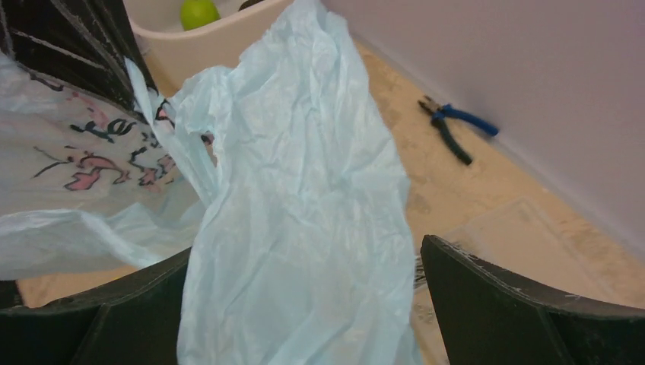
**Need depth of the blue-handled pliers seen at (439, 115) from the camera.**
23.1 inches.

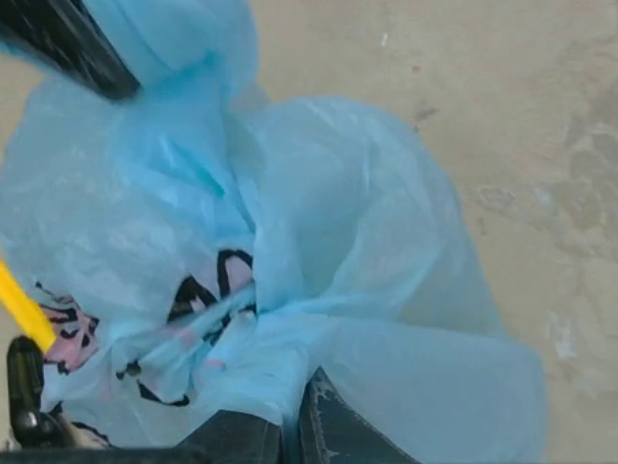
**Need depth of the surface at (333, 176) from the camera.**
6.9 inches.

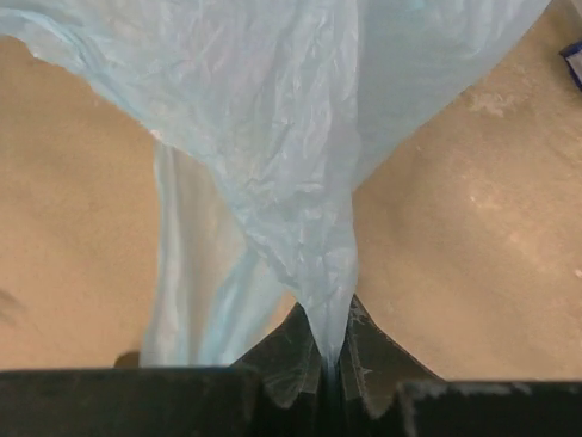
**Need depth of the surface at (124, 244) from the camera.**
9.3 inches.

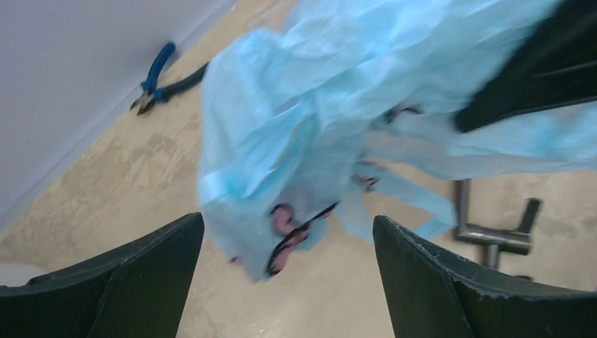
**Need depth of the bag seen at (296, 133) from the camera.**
5.1 inches.

